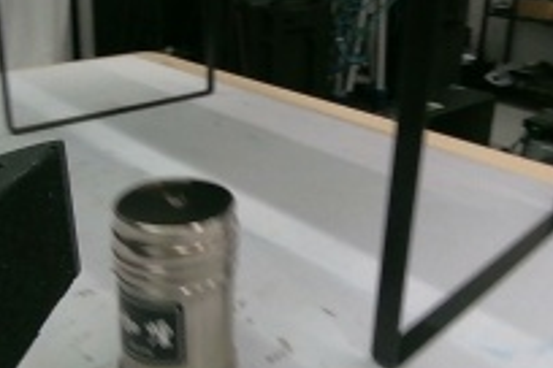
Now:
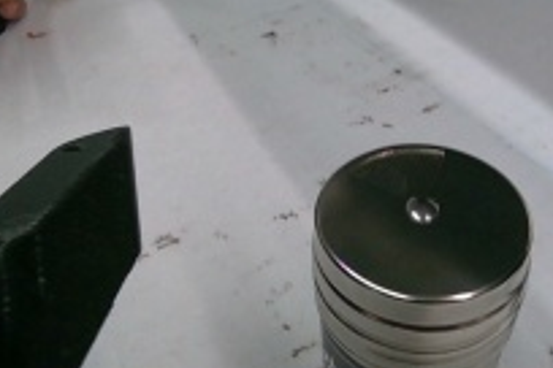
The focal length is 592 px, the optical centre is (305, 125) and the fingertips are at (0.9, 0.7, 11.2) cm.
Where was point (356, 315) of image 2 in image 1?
[140, 253]
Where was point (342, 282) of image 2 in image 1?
[129, 234]
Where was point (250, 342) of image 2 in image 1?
out of view
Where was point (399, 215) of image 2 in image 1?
[164, 202]
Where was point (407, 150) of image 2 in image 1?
[169, 181]
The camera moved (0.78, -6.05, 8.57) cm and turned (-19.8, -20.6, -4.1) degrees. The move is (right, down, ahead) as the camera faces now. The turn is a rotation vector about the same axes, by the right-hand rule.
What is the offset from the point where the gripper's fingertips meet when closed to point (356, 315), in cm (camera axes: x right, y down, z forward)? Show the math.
Same point in image 1: (140, 253)
Lens distortion: small
Corrected for the turn = (140, 253) rotated by (19.8, 20.6, 4.1) degrees = (359, 39)
Shift in y = 39 - 315 = -276 px
Pixels from centre = 39 - 125 = -86 px
Depth = (focal length * move down - pixels from centre * move ahead) / shift = (592 * (-6.05) - (-86) * 8.57) / (-276) = (-3581.6 - (-737.02)) / (-276) = -2844.58 / (-276) = 10.3 cm
Right of the camera = (x - centre x) * depth / focal length = (356 - 305) * 10.3 / 592 = 0.9 cm
Down from the camera = (y - centre y) * depth / focal length = (315 - 125) * 10.3 / 592 = 3.3 cm
From the fingertips = (right, down, depth) - fingertips = (0.9, 3.3, 10.3) - (0.9, 0.7, 11.2) = (0.0, 2.6, -0.9) cm
Would the fingertips close on that exact spot? no
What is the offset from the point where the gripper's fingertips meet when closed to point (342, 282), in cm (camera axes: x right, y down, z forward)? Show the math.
Same point in image 1: (129, 234)
Lens distortion: small
Corrected for the turn = (129, 234) rotated by (19.8, 20.6, 4.1) degrees = (349, 20)
Shift in y = 20 - 282 = -262 px
Pixels from centre = 20 - 125 = -105 px
Depth = (focal length * move down - pixels from centre * move ahead) / shift = (592 * (-6.05) - (-105) * 8.57) / (-262) = (-3581.6 - (-899.85)) / (-262) = -2681.75 / (-262) = 10.2 cm
Right of the camera = (x - centre x) * depth / focal length = (342 - 305) * 10.2 / 592 = 0.6 cm
Down from the camera = (y - centre y) * depth / focal length = (282 - 125) * 10.2 / 592 = 2.7 cm
From the fingertips = (right, down, depth) - fingertips = (0.6, 2.7, 10.2) - (0.9, 0.7, 11.2) = (-0.3, 2.0, -1.0) cm
Would the fingertips close on that exact spot? maybe
